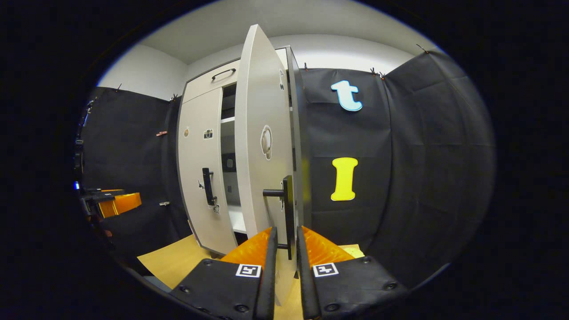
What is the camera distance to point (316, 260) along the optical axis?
0.074 m

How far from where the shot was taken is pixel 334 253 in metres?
0.081

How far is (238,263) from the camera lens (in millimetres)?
67

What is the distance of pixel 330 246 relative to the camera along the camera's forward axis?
9.1 cm

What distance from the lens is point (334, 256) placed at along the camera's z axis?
75mm

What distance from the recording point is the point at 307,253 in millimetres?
85

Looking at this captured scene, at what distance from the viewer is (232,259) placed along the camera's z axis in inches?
2.91

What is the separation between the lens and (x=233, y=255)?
81mm
